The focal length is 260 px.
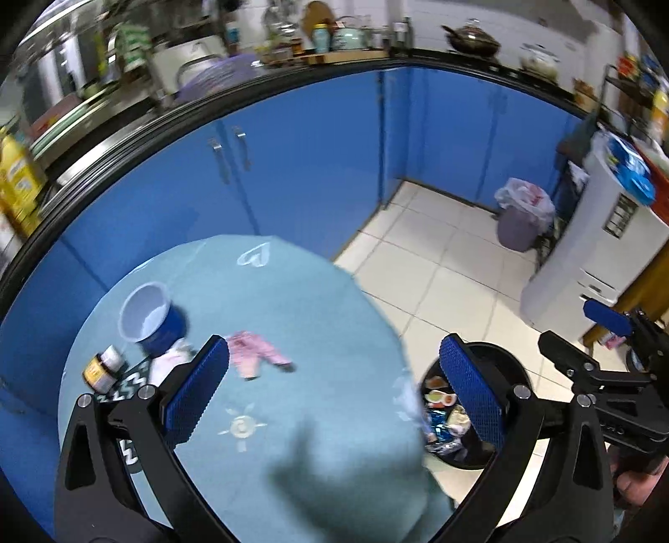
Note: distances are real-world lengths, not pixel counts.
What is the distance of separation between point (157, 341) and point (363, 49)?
1484 mm

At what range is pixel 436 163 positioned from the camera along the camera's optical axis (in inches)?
50.79

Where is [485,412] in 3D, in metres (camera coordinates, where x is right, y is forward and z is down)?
(0.049, 0.063, 0.046)

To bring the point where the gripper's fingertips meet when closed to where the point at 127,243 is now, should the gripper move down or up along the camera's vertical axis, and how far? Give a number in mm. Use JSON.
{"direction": "up", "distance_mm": 81}

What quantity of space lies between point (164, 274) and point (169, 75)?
740 millimetres

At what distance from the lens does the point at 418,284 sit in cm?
102.3

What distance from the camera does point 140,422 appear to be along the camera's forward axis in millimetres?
47

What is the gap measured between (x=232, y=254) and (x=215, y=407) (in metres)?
0.220

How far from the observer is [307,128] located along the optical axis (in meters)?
0.639

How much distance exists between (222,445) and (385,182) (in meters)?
1.239

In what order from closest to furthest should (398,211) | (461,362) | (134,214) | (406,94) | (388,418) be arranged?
(461,362)
(388,418)
(134,214)
(406,94)
(398,211)

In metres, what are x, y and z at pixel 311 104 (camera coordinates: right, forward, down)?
(-0.059, 0.605, -0.451)

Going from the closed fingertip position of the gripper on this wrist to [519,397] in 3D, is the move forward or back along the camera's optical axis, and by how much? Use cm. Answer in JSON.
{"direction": "back", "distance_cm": 7.3}

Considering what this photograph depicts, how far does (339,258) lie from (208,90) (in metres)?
0.852

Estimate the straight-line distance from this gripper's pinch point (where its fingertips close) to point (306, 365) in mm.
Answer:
138

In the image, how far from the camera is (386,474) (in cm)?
17.2

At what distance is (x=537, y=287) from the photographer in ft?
2.558

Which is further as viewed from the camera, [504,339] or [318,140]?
[504,339]

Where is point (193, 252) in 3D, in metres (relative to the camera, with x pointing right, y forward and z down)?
(-0.229, 0.379, -0.027)

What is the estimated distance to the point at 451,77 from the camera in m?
0.877

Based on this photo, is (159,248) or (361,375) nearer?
(361,375)

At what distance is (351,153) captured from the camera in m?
0.879

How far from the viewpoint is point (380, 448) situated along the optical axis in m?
0.189

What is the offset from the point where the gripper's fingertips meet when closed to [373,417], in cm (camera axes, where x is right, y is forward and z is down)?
(3.8, 7.9, 10.3)

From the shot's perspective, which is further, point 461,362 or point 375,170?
point 375,170

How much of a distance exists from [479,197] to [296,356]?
1.412m

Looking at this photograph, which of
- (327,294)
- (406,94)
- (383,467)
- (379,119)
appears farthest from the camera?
(406,94)
